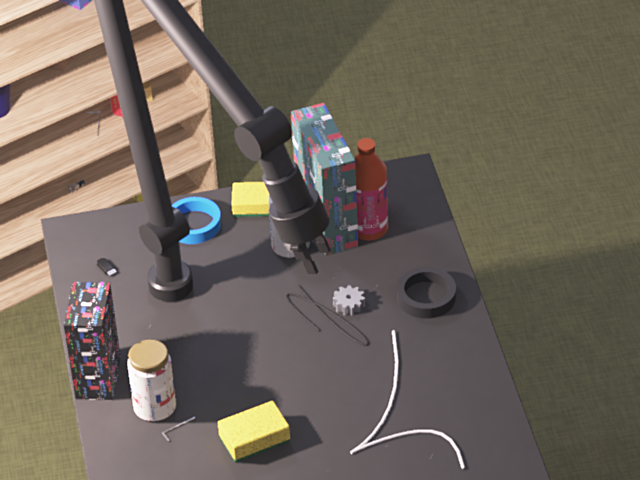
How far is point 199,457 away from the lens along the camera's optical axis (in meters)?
3.760

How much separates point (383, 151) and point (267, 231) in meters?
1.285

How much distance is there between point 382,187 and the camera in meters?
4.037

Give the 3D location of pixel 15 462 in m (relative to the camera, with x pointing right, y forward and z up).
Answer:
(-0.616, 4.743, -0.450)

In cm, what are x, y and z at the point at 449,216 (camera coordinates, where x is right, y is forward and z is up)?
(22.9, 414.4, 4.2)

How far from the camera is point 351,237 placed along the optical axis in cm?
407.5

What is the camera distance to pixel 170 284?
399.7 cm

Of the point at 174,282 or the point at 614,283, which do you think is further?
the point at 614,283

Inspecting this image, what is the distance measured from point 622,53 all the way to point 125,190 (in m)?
1.300

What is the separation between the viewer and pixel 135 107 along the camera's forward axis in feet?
12.378

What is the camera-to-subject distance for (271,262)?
4.077 meters

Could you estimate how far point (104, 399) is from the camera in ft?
12.653

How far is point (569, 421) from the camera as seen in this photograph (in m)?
4.767

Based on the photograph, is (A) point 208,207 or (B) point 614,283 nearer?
(A) point 208,207

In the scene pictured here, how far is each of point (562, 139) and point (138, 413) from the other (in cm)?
186.2

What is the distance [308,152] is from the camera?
4.005 metres

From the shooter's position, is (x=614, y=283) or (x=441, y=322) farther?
(x=614, y=283)

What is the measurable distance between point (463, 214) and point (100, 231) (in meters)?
1.285

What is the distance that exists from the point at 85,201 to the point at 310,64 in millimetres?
805

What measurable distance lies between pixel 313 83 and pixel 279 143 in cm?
210.7

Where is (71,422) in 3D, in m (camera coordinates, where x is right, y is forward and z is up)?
(-0.511, 4.816, -0.375)
